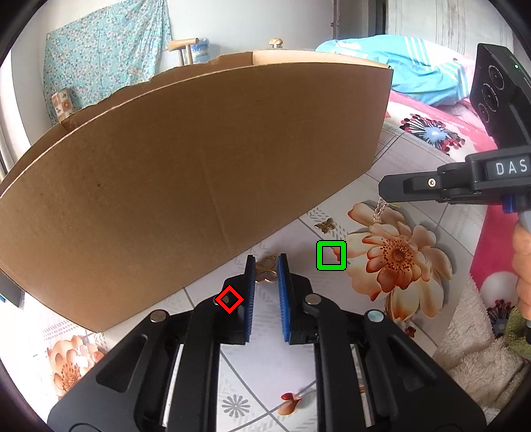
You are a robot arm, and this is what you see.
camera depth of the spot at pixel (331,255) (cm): 13.6
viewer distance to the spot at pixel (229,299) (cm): 7.8
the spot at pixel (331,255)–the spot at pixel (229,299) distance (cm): 8.4
